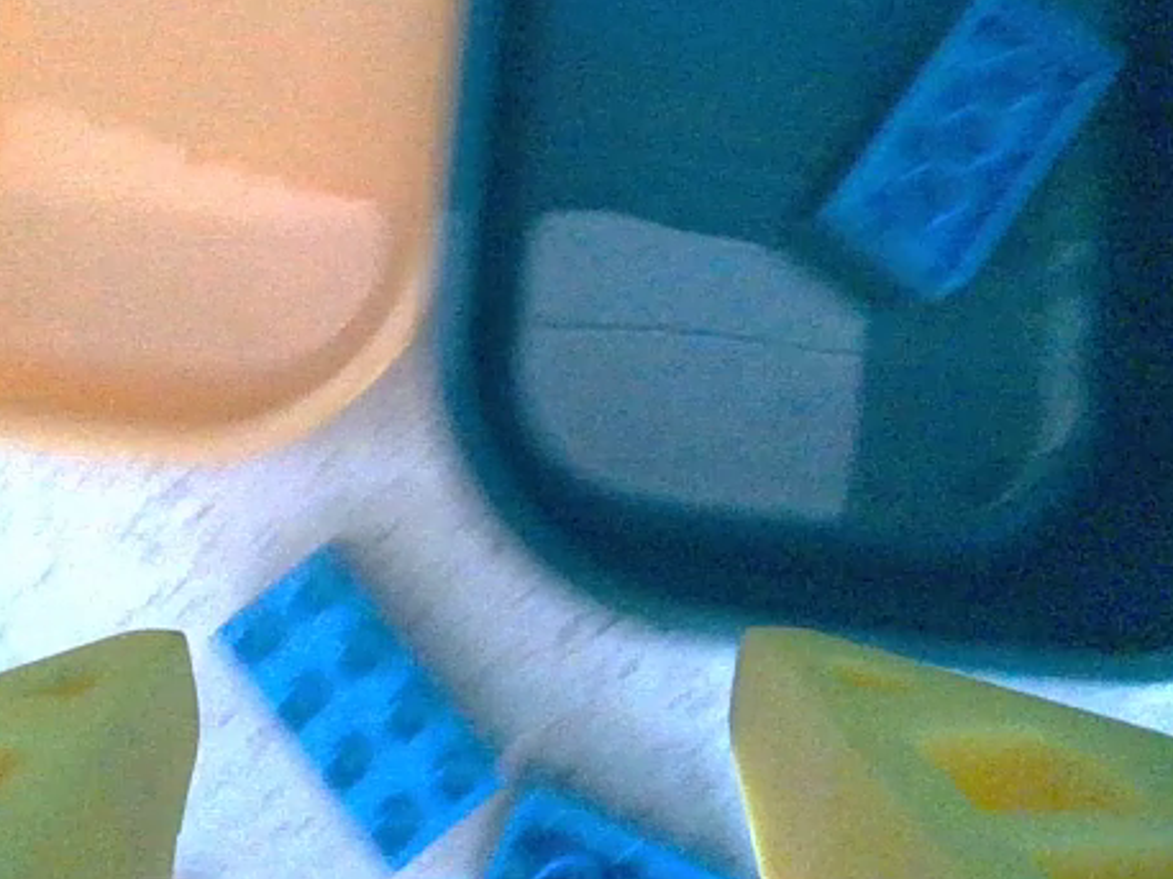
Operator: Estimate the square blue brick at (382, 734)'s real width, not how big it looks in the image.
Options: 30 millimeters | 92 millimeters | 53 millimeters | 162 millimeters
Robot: 30 millimeters
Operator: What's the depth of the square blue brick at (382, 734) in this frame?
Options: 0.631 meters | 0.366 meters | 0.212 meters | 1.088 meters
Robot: 0.212 meters
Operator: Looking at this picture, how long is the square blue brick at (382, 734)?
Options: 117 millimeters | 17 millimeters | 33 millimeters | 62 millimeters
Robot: 62 millimeters
